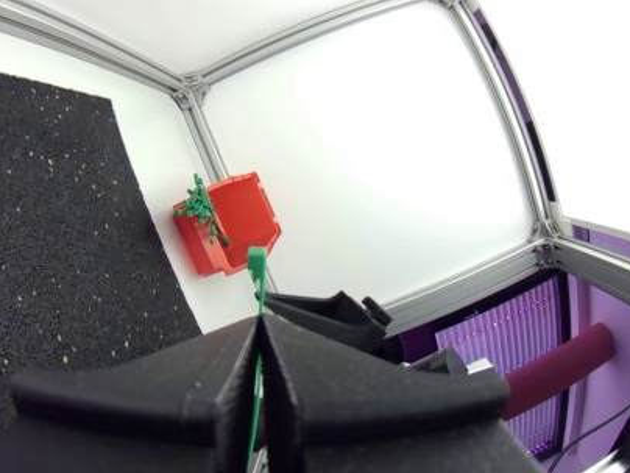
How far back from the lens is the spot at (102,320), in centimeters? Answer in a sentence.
The picture puts the spot at (102,320) at a depth of 30.4 centimetres.
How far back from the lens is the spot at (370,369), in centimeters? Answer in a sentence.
The picture puts the spot at (370,369) at a depth of 5.5 centimetres.
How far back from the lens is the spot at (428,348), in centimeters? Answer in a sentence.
The picture puts the spot at (428,348) at a depth of 197.2 centimetres.
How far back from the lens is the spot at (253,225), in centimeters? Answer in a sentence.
The picture puts the spot at (253,225) at a depth of 73.7 centimetres.
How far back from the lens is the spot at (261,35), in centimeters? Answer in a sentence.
The picture puts the spot at (261,35) at a depth of 74.0 centimetres.
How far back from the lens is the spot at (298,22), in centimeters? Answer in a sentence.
The picture puts the spot at (298,22) at a depth of 74.7 centimetres.
